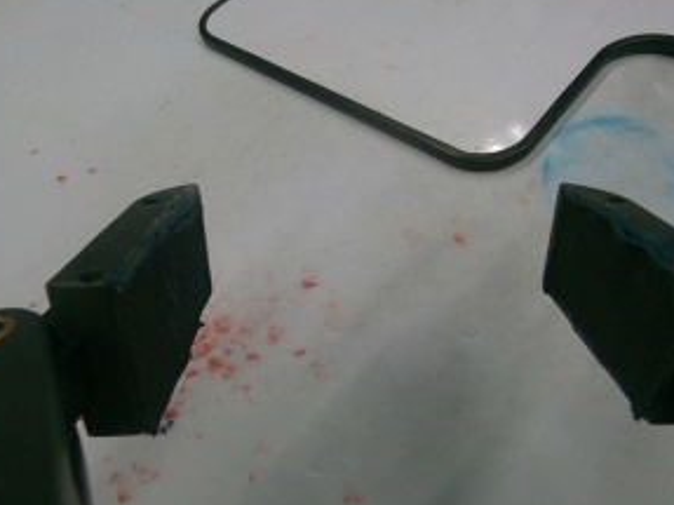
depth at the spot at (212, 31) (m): 0.221
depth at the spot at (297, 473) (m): 0.120
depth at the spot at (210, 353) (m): 0.141
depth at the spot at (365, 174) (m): 0.165
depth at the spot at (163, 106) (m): 0.203
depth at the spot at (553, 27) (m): 0.184
